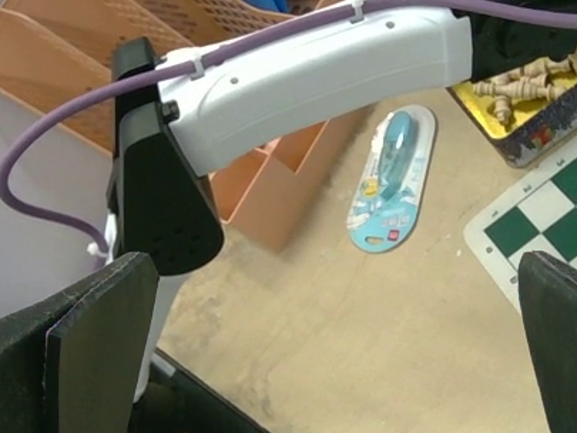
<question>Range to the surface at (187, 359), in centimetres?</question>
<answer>71.5 centimetres</answer>
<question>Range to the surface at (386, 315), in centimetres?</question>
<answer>58.2 centimetres</answer>
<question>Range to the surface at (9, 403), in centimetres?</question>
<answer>8.8 centimetres</answer>
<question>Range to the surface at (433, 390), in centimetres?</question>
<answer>52.6 centimetres</answer>
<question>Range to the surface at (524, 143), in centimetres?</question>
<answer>53.0 centimetres</answer>
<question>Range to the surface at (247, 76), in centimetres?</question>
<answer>34.3 centimetres</answer>
